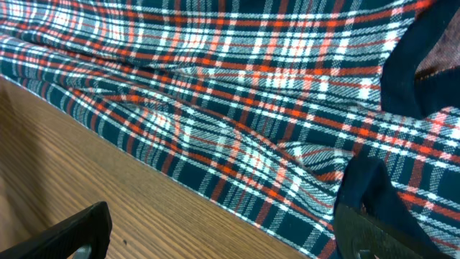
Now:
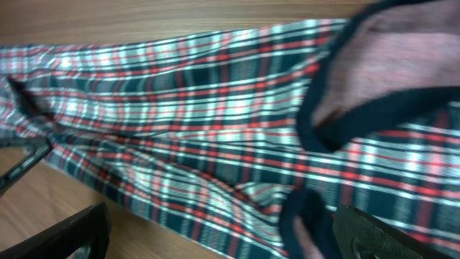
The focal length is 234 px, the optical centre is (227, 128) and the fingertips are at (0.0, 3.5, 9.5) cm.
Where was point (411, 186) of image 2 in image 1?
out of view
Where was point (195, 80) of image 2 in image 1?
[241, 6]
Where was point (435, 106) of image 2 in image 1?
out of view
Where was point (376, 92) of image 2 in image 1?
out of view
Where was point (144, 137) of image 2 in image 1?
[159, 69]
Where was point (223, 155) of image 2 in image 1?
[263, 105]
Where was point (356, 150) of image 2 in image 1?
[442, 121]
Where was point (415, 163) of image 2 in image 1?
out of view
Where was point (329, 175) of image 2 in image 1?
[398, 146]
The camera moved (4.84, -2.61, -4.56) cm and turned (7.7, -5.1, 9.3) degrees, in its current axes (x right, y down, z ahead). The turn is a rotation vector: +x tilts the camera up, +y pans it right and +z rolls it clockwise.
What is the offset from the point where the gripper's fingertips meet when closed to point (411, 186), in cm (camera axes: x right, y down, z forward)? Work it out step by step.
In image 1: out of view, so can't triangulate
Depth by eye ≈ 16.3 cm
Right of the camera ≈ 13.0 cm
Down from the camera ≈ 4.1 cm
From the fingertips = (right, down, depth) - fingertips = (13.0, 4.1, 16.3) - (0.0, 3.5, 9.5) = (13.0, 0.6, 6.8) cm
Between the fingers? no
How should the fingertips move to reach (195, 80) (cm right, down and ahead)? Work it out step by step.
In image 1: (241, 6)
Lens distortion: small
Corrected for the turn = (241, 6) rotated by (-7.7, 5.1, -9.3) degrees = (244, 41)
Disparity in x = 244 - 195 = 49 px
Pixels from centre = 244 - 227 = 17 px
Depth = (focal length * move right - pixels from centre * move ahead) / disparity = (234 * 4.84 - 17 * (-4.56)) / 49 = (1132.56 - (-77.52)) / 49 = 1210.08 / 49 = 24.7 cm
Right of the camera = (x - centre x) * depth / focal length = (195 - 227) * 24.7 / 234 = -3.4 cm
Down from the camera = (y - centre y) * depth / focal length = (80 - 128) * 24.7 / 234 = -5.1 cm
From the fingertips = (right, down, depth) - fingertips = (-3.4, -5.1, 24.7) - (0.0, 3.5, 9.5) = (-3.4, -8.6, 15.2) cm
Between the fingers? no
